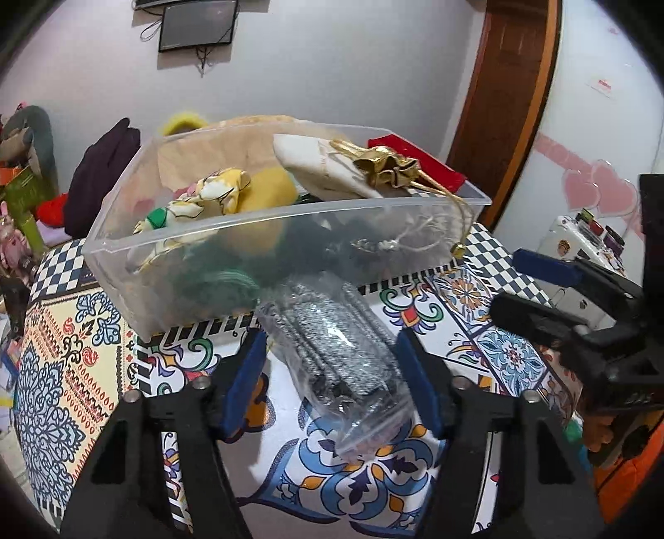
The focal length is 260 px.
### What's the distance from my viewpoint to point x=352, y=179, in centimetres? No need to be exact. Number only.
16

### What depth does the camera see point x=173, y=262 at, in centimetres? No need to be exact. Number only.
10

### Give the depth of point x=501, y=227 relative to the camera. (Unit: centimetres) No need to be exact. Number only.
121

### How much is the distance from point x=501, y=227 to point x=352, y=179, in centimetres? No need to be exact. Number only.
143

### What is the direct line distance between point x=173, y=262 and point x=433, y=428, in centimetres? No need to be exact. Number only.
12

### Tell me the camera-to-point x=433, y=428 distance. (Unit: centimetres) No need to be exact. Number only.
6

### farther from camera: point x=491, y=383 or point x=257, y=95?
point x=257, y=95

